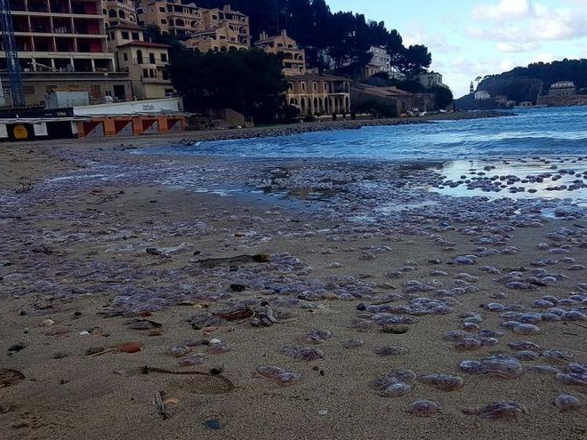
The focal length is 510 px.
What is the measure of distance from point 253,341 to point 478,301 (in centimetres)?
211

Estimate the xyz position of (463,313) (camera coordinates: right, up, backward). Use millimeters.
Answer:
(1463, -802, -4259)

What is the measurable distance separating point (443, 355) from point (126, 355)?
7.47 ft

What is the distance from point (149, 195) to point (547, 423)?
501 inches

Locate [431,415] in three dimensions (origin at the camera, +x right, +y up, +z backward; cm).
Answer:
(76, -107, -272)

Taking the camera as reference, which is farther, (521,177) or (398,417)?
(521,177)

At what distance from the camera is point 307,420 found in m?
2.77

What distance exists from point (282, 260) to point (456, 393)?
382cm

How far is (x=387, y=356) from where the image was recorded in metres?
3.54

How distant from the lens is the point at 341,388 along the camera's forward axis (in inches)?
123

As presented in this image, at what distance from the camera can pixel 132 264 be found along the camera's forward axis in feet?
22.1

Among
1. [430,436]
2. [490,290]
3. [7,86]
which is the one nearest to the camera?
[430,436]

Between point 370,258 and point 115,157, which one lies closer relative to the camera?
point 370,258

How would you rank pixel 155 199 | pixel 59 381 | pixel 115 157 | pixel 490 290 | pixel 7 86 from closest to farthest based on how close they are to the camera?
pixel 59 381, pixel 490 290, pixel 155 199, pixel 115 157, pixel 7 86

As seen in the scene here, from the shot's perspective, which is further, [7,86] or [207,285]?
[7,86]

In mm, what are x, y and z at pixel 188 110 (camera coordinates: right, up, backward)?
(-16337, 17214, -81047)

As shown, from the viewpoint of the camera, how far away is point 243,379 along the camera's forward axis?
3.32 meters

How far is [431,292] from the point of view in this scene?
4870 millimetres

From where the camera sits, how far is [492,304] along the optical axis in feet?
14.4

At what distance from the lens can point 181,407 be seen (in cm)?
296

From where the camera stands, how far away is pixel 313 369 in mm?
3399

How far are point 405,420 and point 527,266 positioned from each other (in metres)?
3.60

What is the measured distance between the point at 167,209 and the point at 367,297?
7.53 m
